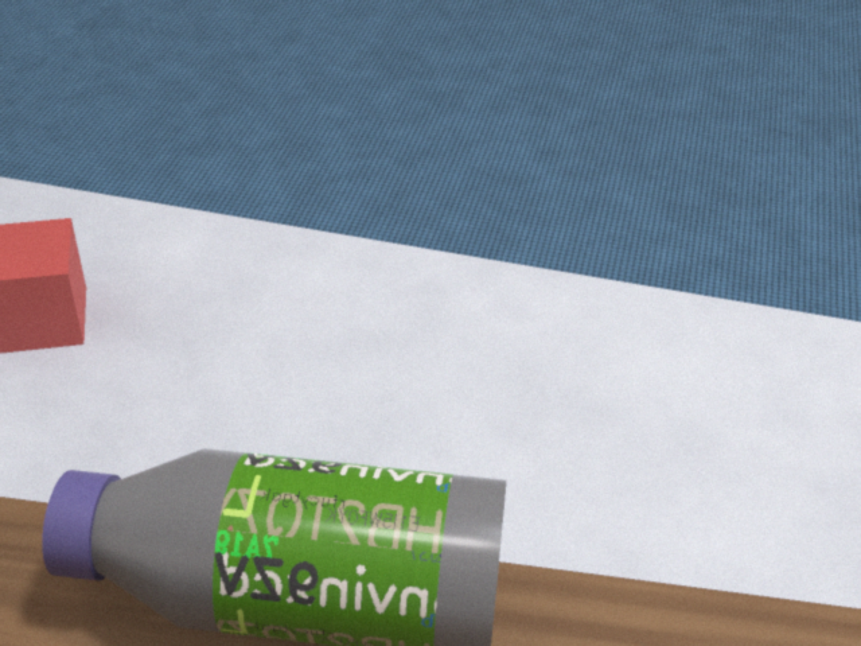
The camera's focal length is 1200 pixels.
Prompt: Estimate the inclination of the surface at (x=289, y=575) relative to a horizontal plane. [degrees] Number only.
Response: 55

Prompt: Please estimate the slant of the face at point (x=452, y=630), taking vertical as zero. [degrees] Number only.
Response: 11

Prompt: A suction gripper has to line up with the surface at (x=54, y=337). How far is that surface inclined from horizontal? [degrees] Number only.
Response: 90

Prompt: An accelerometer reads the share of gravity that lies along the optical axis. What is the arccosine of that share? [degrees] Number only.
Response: 49

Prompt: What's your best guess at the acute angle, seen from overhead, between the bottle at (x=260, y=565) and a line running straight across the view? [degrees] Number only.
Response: 7

